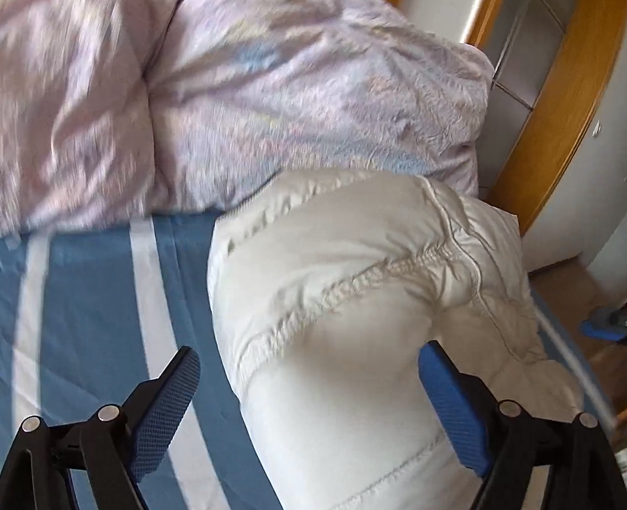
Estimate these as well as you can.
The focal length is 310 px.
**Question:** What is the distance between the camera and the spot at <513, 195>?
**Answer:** Around 1.286m

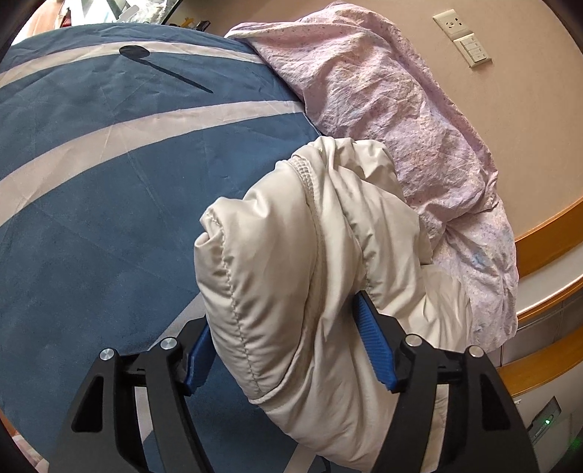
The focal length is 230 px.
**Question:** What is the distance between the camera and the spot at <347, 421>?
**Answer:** Around 0.085m

